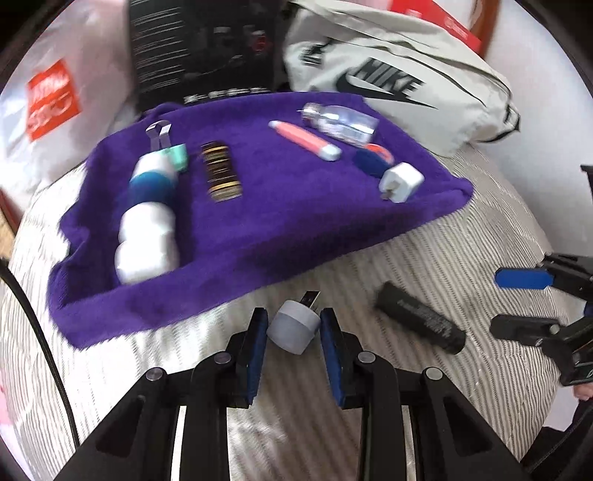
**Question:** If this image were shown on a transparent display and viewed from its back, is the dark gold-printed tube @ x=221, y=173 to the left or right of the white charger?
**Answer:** right

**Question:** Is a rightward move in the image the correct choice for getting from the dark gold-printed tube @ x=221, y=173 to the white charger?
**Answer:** yes

